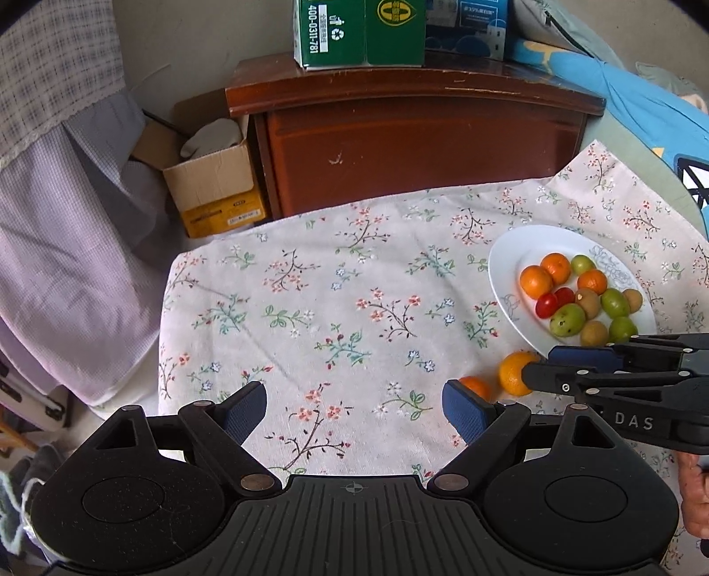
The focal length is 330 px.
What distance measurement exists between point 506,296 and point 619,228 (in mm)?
273

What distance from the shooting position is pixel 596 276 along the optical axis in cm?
26.1

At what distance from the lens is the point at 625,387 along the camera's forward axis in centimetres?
12.1

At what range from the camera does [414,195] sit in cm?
37.4

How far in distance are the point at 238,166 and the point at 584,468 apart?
0.472m

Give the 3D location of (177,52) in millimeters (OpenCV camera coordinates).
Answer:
(-358, -511, 443)

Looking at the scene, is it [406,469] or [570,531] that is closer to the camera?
[570,531]

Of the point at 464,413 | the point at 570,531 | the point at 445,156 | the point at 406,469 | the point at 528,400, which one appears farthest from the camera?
the point at 445,156

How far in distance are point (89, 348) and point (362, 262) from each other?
0.425 meters

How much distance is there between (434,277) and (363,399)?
5.40 inches

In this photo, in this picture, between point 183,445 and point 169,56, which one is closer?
point 183,445

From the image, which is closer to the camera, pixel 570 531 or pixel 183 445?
pixel 570 531

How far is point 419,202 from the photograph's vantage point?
37.0cm

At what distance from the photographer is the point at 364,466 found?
0.197m

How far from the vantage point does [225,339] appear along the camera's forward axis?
26.5cm

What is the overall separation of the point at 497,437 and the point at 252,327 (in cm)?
23.4

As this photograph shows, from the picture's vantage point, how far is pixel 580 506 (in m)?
0.043

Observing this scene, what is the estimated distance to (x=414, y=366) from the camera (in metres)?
0.246

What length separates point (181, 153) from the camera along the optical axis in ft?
1.704

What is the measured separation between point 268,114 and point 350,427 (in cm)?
28.1

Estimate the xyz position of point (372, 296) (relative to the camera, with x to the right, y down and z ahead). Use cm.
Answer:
(1.5, -0.8, 29.3)

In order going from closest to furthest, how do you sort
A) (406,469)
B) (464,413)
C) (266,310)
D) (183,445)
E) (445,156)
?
(183,445)
(464,413)
(406,469)
(266,310)
(445,156)

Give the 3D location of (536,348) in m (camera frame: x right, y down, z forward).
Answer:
(0.142, 0.033, 0.232)
